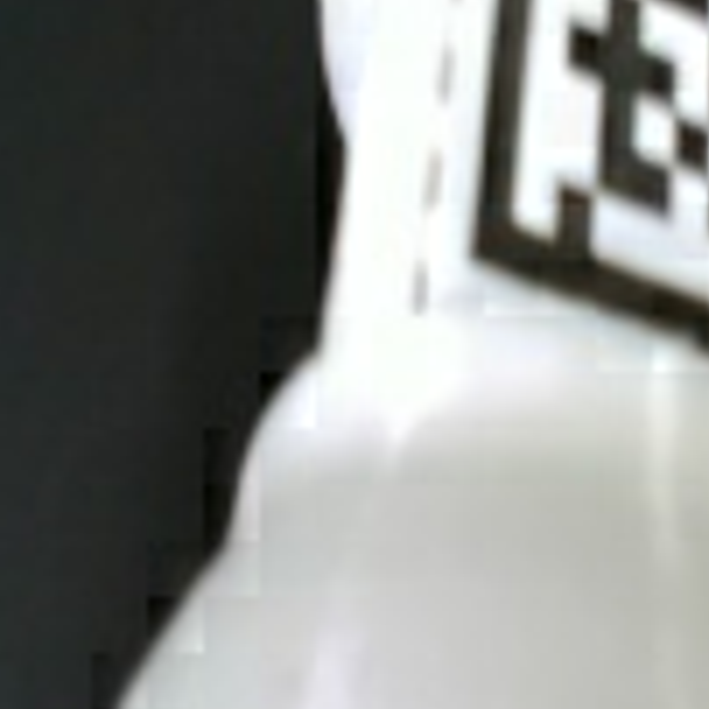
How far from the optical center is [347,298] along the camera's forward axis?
6.6cm

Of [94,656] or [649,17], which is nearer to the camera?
[649,17]

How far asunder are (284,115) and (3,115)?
30 mm

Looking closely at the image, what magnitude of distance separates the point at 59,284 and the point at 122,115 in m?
0.012

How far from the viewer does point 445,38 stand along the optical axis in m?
0.070

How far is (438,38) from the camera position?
70 millimetres

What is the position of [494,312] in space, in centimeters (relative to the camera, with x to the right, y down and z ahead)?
(0.8, -0.1, 6.3)

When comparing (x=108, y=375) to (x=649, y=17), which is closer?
(x=649, y=17)

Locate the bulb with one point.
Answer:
[487, 635]

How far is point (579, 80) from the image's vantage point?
6.9cm

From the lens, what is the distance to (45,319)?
11.8 centimetres

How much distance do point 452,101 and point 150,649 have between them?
2.13 inches

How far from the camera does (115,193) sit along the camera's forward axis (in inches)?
4.77

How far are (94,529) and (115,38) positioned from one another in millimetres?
32

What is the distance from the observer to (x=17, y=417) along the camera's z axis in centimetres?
11.6

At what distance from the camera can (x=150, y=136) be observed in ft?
0.401

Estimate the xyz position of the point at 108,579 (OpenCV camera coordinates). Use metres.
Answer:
(-0.023, 0.012, 0.111)
